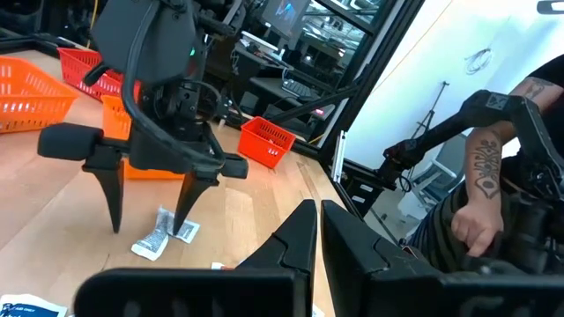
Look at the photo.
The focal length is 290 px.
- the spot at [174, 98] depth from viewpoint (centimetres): 22.1
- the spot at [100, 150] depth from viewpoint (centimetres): 24.6
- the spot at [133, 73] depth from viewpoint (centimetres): 17.5
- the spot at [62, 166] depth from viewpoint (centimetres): 34.5
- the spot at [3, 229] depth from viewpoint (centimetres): 24.6
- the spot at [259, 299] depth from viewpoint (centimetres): 3.6
